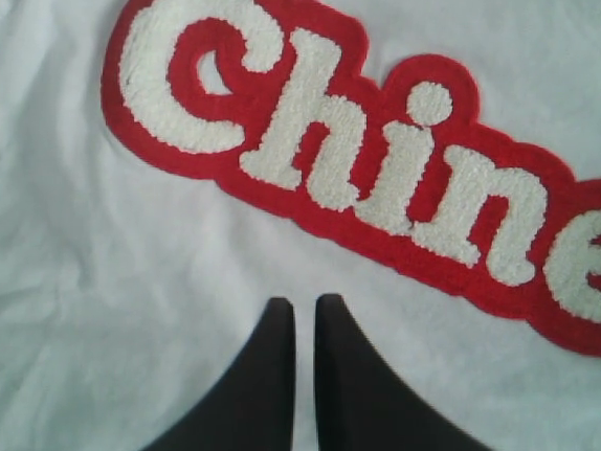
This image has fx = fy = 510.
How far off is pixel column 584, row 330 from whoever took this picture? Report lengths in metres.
0.20 m.
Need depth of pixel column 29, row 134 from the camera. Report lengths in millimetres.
216 mm.
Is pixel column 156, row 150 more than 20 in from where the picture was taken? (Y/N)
N.
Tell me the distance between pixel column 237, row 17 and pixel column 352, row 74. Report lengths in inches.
2 in.
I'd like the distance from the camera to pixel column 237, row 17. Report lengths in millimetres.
206 mm.
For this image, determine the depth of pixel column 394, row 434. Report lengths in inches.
3 in.
